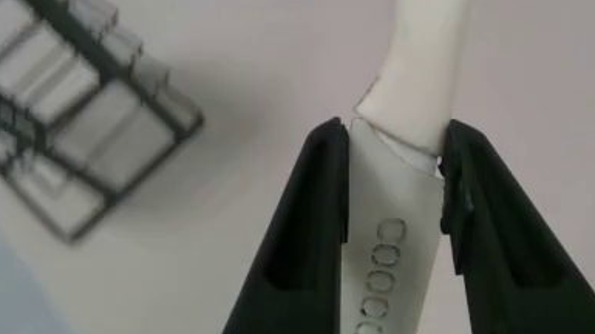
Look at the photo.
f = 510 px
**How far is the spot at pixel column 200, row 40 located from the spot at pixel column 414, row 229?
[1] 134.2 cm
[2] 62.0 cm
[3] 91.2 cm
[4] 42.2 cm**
[4]

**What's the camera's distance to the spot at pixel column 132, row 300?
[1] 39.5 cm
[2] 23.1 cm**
[1]

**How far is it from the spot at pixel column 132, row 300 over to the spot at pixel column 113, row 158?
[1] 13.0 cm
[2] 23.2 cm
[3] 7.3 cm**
[1]

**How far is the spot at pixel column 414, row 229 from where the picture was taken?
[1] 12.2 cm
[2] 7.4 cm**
[1]

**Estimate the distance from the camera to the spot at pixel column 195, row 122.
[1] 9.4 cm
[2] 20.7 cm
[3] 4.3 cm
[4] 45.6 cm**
[4]

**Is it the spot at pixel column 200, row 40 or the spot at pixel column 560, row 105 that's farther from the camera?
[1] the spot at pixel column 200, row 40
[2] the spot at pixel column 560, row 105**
[1]

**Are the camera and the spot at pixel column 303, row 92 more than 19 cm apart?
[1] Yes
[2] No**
[1]

